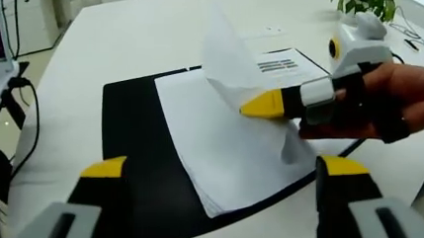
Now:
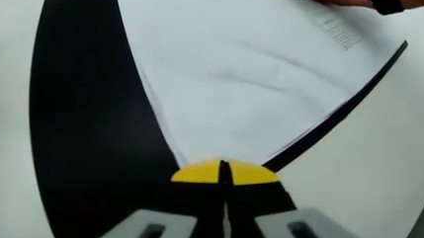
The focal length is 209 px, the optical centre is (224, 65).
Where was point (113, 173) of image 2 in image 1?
[162, 211]
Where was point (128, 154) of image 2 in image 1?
[172, 202]
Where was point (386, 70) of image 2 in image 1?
[354, 150]
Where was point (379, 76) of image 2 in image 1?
[344, 157]
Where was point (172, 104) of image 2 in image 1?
[198, 178]
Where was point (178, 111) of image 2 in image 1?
[201, 181]
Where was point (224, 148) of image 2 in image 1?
[225, 202]
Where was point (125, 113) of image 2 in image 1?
[171, 181]
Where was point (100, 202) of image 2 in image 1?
[152, 226]
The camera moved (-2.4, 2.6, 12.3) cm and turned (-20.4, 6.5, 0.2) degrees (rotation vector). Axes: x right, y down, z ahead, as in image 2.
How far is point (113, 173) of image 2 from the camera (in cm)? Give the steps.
Same point in image 1: (162, 211)
Lens distortion: too large to triangulate
Estimated depth ≈ 10.7 cm
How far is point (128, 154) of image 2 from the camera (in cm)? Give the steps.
Same point in image 1: (172, 202)
Lens distortion: too large to triangulate
Estimated depth ≈ 11.8 cm
